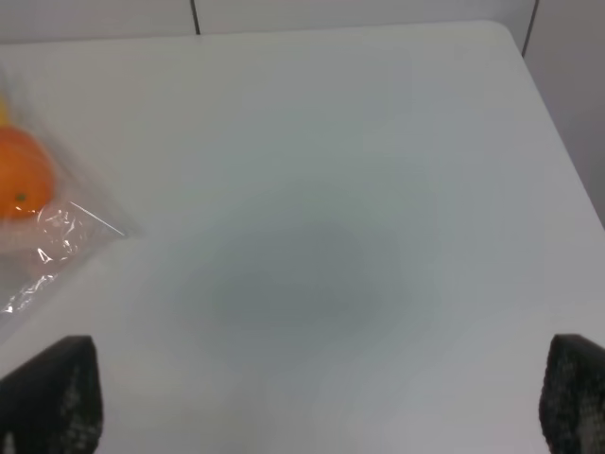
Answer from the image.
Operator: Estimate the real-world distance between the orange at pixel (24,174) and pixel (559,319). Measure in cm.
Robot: 44.9
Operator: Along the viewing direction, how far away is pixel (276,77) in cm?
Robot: 64.0
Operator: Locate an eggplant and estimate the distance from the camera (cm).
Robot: no eggplant in this image
